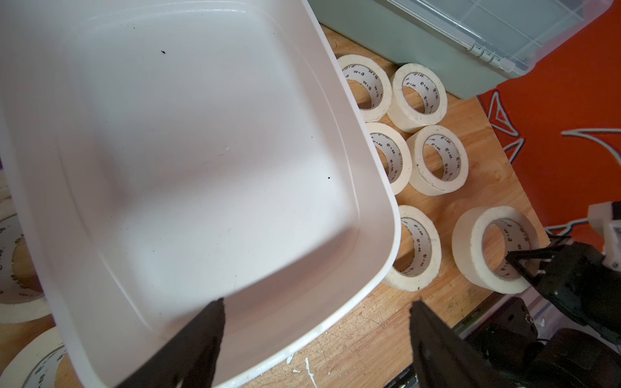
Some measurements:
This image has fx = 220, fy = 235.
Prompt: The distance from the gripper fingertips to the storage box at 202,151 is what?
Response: 0.275 m

